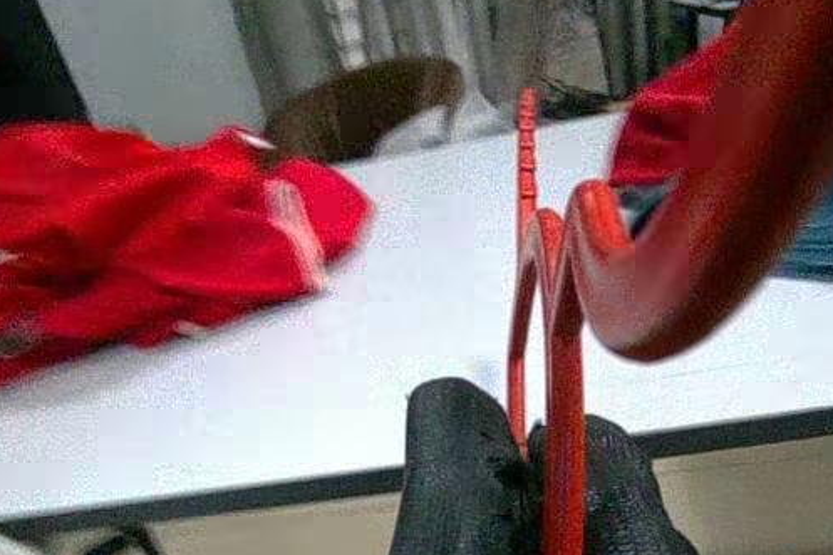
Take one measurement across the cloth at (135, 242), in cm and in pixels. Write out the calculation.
Physical size ≈ 16.0 cm
Edges: (103, 131), (164, 340)
Size in the image = √((164 − 103)² + (340 − 131)²) = 218 px
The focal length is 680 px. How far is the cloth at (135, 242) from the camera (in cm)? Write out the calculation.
Distance from the camera = focal length × physical size ÷ size in the image = 680 × 16.0 ÷ 218 = 49.9 cm
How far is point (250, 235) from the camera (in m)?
0.515
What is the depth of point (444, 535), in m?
0.061
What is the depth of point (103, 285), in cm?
49.0
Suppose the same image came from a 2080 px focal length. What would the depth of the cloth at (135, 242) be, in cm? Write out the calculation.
Distance from the camera = focal length × physical size ÷ size in the image = 2080 × 16.0 ÷ 218 = 152.7 cm
